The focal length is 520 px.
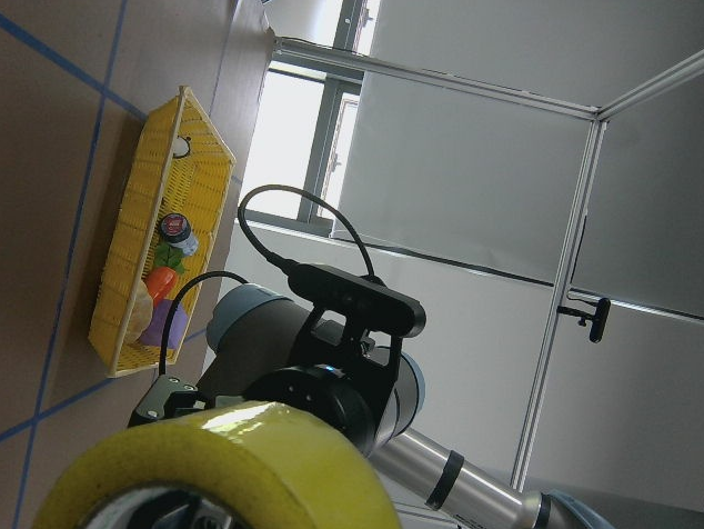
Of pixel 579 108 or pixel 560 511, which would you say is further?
pixel 579 108

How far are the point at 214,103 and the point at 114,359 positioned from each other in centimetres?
56.6

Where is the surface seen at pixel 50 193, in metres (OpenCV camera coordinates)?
(-0.317, -0.074, 0.542)

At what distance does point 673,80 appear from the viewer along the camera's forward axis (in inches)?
43.29

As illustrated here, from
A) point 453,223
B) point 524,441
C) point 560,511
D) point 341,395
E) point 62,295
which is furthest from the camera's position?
point 453,223

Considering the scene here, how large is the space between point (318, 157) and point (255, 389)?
103.11 inches

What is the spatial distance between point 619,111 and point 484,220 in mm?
1392

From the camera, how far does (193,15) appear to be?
2.642ft

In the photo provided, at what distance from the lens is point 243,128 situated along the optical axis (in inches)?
50.26

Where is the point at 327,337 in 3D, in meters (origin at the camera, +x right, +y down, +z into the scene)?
(-0.017, 0.050, 0.351)

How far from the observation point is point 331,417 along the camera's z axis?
0.28 m

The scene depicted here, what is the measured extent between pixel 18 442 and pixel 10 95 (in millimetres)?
388

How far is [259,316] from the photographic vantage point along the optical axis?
0.41 m

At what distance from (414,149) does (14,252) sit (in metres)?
2.35

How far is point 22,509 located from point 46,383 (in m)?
0.16

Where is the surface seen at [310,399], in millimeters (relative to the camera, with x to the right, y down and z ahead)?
(-24, 76, 291)

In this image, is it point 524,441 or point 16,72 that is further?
point 524,441

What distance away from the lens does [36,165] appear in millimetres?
508

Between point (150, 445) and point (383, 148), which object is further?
point (383, 148)

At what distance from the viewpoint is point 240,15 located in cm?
103.3

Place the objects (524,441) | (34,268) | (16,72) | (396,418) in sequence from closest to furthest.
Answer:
(396,418) → (16,72) → (34,268) → (524,441)

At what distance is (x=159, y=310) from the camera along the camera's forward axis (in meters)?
0.82

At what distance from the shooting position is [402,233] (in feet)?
8.84
